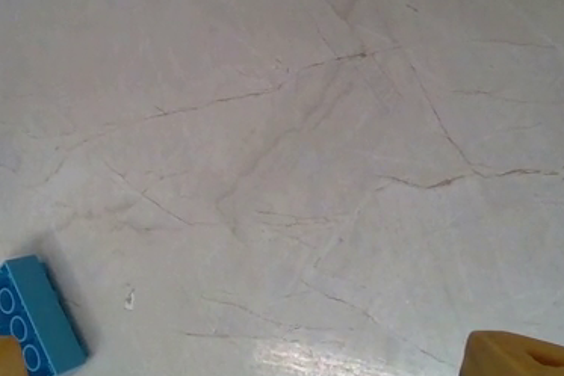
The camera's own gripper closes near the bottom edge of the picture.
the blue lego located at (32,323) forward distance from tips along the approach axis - 15.3 centimetres
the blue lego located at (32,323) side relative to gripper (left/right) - left
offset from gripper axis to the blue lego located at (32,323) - left: 10.0 centimetres, then down: 13.5 centimetres
